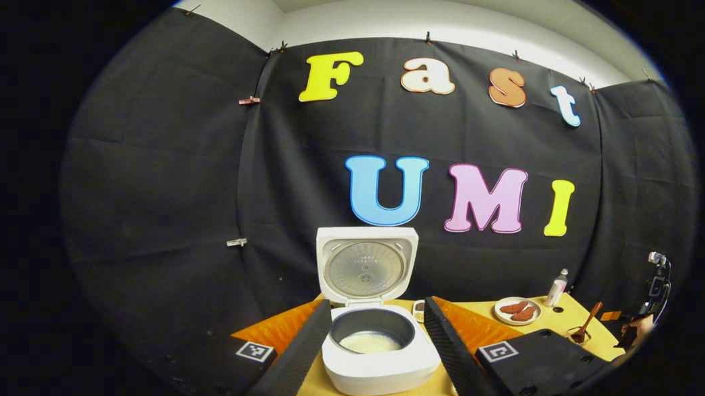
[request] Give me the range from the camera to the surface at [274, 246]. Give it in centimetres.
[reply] About 93.3 cm
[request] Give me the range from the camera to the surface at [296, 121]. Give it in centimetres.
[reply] About 88.8 cm
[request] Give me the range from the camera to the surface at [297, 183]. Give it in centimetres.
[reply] About 90.6 cm
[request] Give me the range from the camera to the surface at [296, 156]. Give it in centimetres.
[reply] About 89.9 cm
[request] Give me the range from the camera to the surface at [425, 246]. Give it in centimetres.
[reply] About 80.1 cm
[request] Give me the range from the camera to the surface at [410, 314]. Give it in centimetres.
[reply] About 46.6 cm
